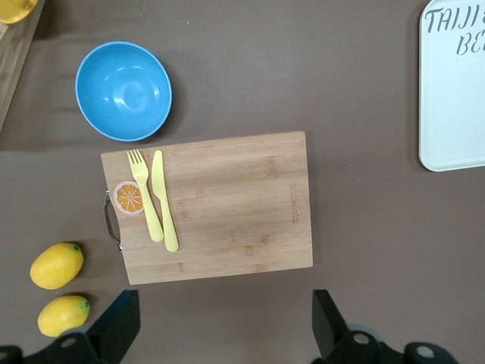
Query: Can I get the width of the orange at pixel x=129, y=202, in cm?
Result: 4.6 cm
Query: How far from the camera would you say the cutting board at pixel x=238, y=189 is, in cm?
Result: 48.4 cm
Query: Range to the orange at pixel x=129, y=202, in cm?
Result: 48.3 cm
